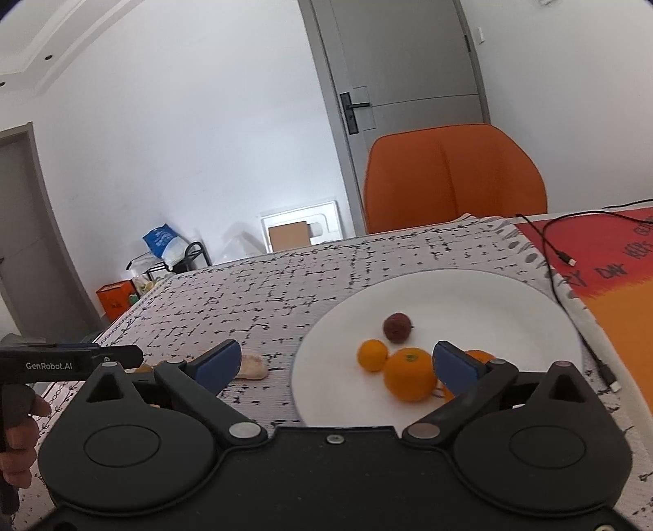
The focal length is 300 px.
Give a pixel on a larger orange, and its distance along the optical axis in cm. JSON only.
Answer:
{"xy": [410, 378], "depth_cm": 18.0}

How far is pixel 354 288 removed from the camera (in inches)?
13.85

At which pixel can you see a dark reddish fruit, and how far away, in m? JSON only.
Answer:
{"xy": [397, 327], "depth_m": 0.240}

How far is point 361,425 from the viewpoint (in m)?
0.18

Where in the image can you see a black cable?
(547, 241)

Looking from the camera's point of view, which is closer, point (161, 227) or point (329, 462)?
point (329, 462)

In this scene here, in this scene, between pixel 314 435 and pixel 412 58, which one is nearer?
pixel 314 435

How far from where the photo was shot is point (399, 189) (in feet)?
2.19

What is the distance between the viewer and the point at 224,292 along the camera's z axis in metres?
0.43

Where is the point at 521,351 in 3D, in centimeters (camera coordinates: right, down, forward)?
(13.8, 6.1, 19.0)

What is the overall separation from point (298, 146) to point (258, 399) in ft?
5.11

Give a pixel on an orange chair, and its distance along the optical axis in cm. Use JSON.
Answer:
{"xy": [453, 175], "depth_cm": 69.9}

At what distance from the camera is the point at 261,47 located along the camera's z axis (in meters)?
1.32

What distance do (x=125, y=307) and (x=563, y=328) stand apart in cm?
259.0

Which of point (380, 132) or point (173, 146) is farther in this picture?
point (173, 146)

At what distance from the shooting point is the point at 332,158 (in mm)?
1582

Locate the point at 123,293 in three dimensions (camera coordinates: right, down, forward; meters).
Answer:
(-1.639, 0.179, 1.937)

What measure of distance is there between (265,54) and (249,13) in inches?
12.36

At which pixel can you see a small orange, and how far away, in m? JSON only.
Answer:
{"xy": [372, 354], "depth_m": 0.219}

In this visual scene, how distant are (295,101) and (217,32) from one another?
702 millimetres

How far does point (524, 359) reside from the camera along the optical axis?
0.18 meters

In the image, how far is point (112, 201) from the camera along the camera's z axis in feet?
5.91
